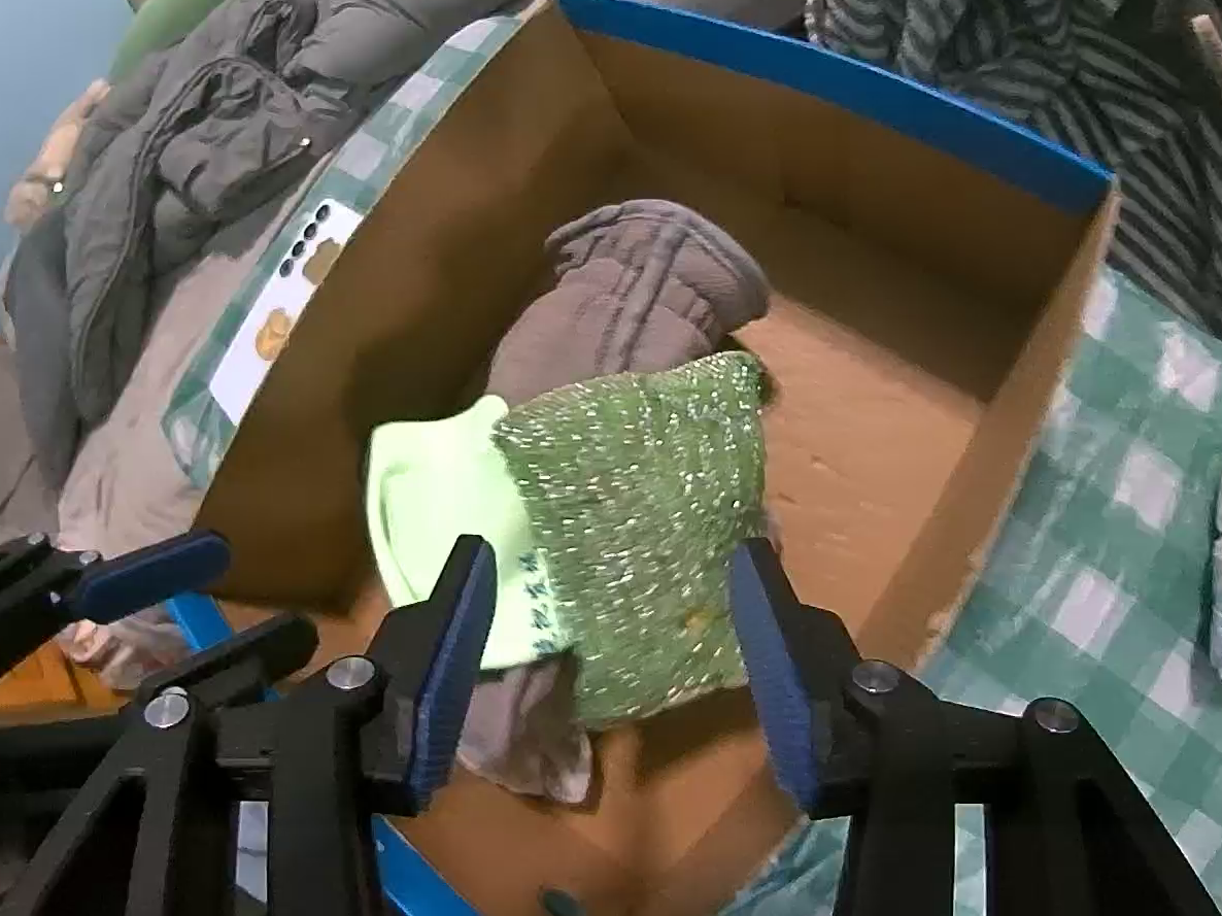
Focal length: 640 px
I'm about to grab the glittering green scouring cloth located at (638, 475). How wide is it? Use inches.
2.7
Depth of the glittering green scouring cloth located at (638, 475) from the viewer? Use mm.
187
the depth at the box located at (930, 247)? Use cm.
23.0
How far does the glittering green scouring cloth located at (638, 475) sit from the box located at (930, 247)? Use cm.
15.4
